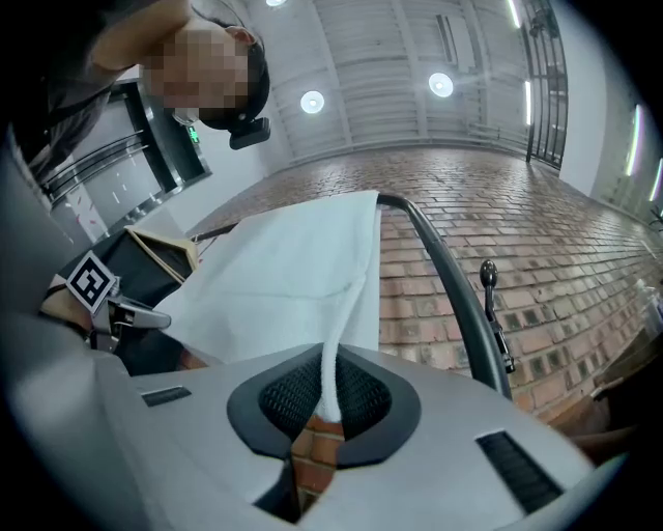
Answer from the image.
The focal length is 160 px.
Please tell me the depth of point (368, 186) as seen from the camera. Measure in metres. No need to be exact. Approximately 1.03 metres.
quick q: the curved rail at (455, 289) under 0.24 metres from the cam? Yes
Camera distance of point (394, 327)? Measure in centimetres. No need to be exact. Around 32 centimetres.
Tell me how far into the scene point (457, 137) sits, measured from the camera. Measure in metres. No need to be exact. It's about 2.70 metres away.
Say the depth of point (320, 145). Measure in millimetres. Around 3690 millimetres.
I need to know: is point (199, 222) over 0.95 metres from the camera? Yes
